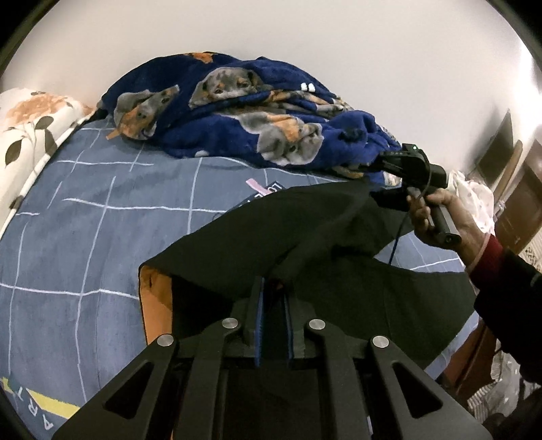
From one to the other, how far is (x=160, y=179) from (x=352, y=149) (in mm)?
400

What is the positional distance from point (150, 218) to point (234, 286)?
17.1 cm

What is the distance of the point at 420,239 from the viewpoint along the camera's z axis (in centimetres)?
26.5

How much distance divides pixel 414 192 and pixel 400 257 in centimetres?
16.1

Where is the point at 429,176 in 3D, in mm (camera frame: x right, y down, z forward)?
(251, -84, 255)

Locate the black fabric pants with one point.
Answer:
(271,243)

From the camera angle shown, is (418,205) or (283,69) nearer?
(418,205)

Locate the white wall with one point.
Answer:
[304,40]

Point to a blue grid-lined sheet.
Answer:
(84,217)

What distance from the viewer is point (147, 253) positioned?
201 mm

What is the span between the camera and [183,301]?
17.3 cm

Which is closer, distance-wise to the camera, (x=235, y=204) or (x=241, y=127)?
(x=235, y=204)

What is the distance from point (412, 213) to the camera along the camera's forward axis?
0.899ft

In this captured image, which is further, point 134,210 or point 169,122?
point 169,122

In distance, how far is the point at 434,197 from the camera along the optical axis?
241 mm

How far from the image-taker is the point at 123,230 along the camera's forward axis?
205 millimetres

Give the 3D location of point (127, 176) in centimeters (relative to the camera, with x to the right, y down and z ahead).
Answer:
(-22.0, -8.1, 25.6)

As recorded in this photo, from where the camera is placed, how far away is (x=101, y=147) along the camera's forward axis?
279 mm

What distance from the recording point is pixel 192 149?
32.5 centimetres

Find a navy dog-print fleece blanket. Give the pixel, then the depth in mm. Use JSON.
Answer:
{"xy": [237, 115], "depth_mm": 326}

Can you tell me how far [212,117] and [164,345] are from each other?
345 millimetres
